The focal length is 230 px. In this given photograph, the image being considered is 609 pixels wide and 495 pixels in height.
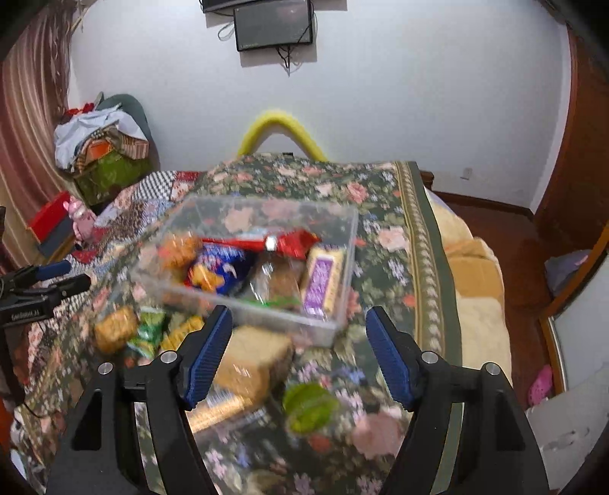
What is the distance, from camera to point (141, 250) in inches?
14.15

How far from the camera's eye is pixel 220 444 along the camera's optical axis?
161 millimetres

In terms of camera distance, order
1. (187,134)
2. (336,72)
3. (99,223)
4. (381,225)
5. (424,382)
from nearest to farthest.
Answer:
(424,382)
(381,225)
(99,223)
(336,72)
(187,134)

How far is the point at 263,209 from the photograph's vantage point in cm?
31.8

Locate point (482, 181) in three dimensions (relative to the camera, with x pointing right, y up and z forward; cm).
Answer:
(129.7, 50.1, 122.2)

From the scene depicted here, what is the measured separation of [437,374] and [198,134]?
1.601 m

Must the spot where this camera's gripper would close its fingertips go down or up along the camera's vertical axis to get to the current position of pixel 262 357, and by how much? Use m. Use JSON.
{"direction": "down", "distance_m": 0.048}

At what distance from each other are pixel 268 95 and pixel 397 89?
705 millimetres

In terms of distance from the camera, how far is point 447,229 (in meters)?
0.348

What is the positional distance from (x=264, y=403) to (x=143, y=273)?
0.208 m

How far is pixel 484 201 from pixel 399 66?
113.9cm

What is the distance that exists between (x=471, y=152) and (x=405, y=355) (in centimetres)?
164.1

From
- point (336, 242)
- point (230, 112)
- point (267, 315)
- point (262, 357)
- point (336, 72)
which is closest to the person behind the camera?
point (262, 357)

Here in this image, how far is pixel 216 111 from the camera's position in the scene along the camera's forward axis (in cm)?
116.6

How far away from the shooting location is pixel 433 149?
3.827 feet

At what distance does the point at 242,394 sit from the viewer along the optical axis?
6.50 inches

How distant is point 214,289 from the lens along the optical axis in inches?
9.84

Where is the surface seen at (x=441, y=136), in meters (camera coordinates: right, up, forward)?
(0.864, 0.694, 1.092)

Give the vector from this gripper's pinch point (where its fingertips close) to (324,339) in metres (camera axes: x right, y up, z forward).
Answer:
(0.025, -0.049, 0.092)

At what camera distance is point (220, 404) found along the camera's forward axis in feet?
0.556

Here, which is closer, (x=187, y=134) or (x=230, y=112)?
(x=230, y=112)

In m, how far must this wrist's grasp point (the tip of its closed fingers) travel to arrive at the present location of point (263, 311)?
0.079

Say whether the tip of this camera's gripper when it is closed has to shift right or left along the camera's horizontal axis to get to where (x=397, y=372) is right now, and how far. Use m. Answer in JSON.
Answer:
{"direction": "right", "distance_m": 0.034}

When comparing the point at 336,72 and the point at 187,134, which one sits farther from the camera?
the point at 187,134

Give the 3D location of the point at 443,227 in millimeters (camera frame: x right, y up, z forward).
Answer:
(255, 45, 353)

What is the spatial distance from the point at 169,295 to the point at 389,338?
245 millimetres

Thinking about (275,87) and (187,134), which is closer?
(275,87)
